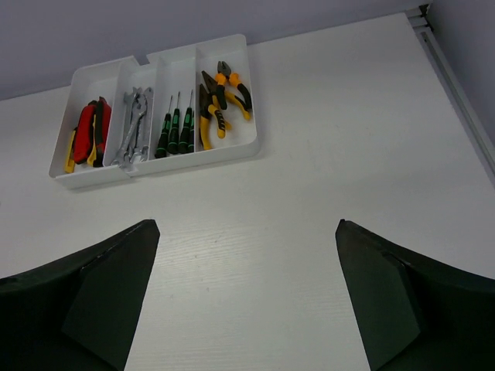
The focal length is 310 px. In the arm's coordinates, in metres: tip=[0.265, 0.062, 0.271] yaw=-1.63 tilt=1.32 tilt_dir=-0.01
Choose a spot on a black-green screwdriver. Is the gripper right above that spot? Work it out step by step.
Black-green screwdriver: pixel (172, 147)
Spot straight below the gripper: (289, 294)
Error right in the picture ≈ -0.180 m
Error up in the picture ≈ 0.241 m
Picture right, in the arm's axes = (cos(yaw), sin(yaw)) = (cos(-1.63), sin(-1.63)) = (-0.059, -0.998)
Picture up, in the arm's axes = (-sin(yaw), cos(yaw)) = (0.998, -0.059)
Move = error right × picture right + error up × picture up = -0.180 × (-0.059, -0.998) + 0.241 × (0.998, -0.059) = (0.251, 0.165) m
Goal = tip + move = (0.265, 0.062) + (0.251, 0.165) = (0.516, 0.227) m
Distance to move = √(0.251² + 0.165²) = 0.300 m
Lined up (within 0.02 m)? 0.300 ≥ 0.02, so no
